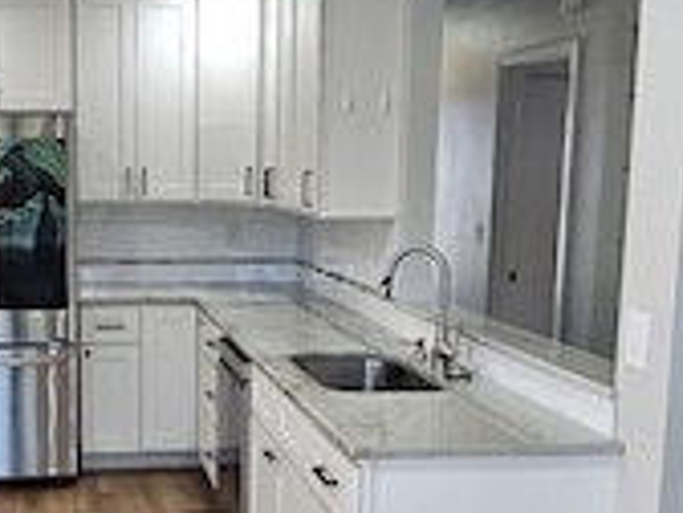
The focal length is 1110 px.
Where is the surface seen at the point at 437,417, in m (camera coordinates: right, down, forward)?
(0.23, 0.42, 2.96)

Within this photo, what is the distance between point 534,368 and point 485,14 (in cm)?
406

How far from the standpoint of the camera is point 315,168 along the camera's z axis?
444 cm

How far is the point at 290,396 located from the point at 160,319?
217cm

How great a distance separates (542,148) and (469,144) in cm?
61

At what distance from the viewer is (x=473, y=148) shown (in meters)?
6.90

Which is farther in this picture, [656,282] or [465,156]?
[465,156]

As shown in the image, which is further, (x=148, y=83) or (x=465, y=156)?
(x=465, y=156)

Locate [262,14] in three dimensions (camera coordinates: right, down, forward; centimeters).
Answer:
(-41, -114, 539)

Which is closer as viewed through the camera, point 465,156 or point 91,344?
point 91,344

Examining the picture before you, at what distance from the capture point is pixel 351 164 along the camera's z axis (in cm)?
437

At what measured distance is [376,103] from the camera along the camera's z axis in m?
4.36

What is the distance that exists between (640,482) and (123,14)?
3.68m

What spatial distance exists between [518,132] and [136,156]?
2249 mm

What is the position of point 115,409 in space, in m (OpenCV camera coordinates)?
(-1.10, 0.74, 5.24)

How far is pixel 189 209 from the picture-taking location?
19.3ft

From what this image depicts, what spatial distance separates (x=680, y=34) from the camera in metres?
2.53

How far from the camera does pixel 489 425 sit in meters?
2.89

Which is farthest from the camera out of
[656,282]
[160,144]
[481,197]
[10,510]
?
[481,197]

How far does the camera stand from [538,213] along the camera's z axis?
6.46m

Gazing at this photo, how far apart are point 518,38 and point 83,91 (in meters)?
2.49

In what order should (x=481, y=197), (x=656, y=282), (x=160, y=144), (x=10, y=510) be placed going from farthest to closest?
(x=481, y=197) → (x=160, y=144) → (x=10, y=510) → (x=656, y=282)

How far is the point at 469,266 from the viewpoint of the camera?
6927 mm
